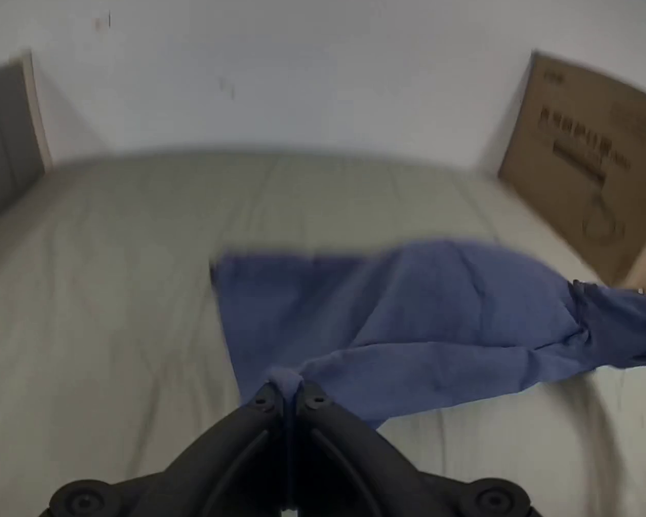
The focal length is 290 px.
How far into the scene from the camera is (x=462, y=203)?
64.5 cm

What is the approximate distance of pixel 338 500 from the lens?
64 mm

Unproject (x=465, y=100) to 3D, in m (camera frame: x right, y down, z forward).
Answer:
(0.450, -0.483, 0.756)

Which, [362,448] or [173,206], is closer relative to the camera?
[362,448]

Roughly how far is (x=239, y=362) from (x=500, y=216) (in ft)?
2.21

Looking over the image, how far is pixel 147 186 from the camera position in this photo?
1.661 feet

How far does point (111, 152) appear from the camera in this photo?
0.65 m

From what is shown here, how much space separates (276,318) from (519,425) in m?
0.29

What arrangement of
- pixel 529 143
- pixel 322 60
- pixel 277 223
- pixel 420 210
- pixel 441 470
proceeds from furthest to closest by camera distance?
pixel 529 143
pixel 322 60
pixel 420 210
pixel 277 223
pixel 441 470

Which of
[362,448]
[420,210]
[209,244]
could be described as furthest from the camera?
[420,210]

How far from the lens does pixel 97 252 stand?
340 millimetres

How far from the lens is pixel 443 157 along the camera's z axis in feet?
2.87

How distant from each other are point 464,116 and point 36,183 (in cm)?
125.4

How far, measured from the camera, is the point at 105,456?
154 millimetres

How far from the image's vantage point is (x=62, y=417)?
16.3 centimetres

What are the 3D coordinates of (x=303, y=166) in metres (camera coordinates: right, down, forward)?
(-0.043, -0.214, 0.657)

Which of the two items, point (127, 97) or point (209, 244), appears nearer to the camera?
point (209, 244)

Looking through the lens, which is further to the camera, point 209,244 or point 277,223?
point 277,223

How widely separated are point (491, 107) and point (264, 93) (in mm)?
713

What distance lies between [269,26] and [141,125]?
0.43 meters

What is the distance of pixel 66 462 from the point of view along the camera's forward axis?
135mm

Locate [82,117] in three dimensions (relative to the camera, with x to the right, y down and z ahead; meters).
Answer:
(-0.664, -0.413, 0.568)

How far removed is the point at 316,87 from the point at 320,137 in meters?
0.14
